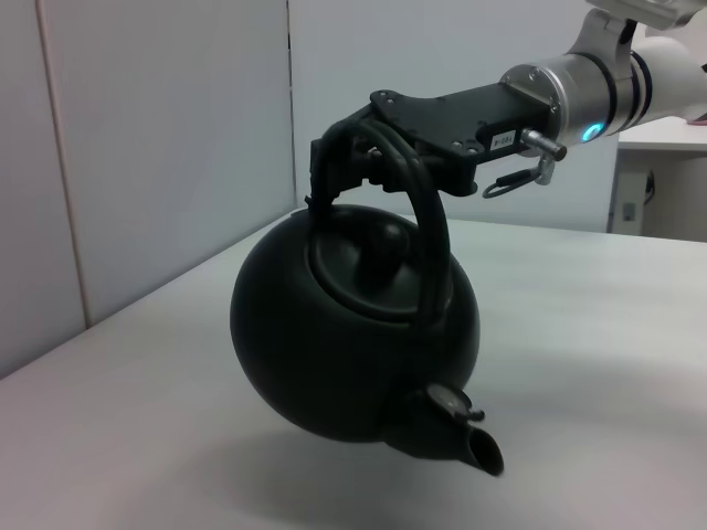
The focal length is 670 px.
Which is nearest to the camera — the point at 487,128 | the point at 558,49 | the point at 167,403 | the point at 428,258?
the point at 428,258

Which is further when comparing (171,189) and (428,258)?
(171,189)

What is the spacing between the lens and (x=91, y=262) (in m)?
0.565

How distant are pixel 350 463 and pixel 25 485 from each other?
18.1cm

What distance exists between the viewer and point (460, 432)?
26.3cm

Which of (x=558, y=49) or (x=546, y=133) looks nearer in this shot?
(x=546, y=133)

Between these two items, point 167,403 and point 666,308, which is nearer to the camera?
point 167,403

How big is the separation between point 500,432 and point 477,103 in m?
0.200

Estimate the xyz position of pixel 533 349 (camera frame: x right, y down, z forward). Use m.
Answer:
(0.144, 0.063, 0.519)

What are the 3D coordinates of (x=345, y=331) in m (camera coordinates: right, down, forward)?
(0.000, 0.028, 0.288)

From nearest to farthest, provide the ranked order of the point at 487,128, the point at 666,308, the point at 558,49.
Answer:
the point at 487,128, the point at 666,308, the point at 558,49

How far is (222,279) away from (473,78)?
1.251ft

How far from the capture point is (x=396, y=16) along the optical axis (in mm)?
801

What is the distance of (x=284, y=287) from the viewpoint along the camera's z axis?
303 millimetres

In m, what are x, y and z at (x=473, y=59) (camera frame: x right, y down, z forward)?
(0.148, -0.243, 0.788)

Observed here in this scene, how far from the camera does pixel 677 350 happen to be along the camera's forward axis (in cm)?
51.5

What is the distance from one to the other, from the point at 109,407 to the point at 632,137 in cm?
159.6

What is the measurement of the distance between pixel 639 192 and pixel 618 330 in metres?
1.351

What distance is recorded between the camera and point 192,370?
0.498 meters

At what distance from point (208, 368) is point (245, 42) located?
41.3 cm

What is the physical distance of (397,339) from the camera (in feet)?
0.943

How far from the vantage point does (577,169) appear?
79.3 cm

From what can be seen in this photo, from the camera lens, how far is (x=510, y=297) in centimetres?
61.6
